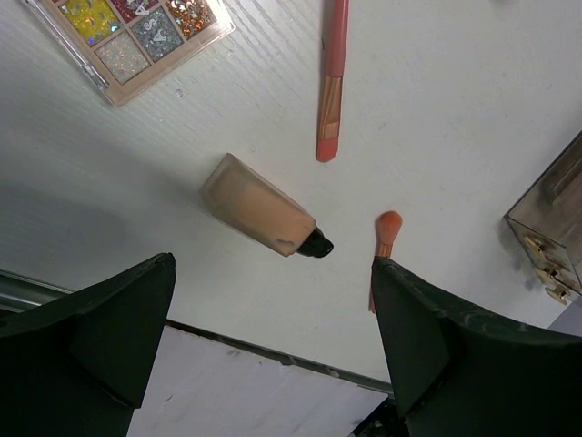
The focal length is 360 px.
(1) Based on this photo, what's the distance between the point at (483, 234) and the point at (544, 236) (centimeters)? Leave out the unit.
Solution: 5.6
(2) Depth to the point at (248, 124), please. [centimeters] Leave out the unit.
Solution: 21.2
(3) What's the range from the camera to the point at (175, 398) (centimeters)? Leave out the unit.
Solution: 29.4
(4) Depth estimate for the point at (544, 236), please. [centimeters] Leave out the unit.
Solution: 36.6
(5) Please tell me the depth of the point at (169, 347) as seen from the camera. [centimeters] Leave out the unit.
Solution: 26.4
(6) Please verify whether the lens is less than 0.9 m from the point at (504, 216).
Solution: Yes
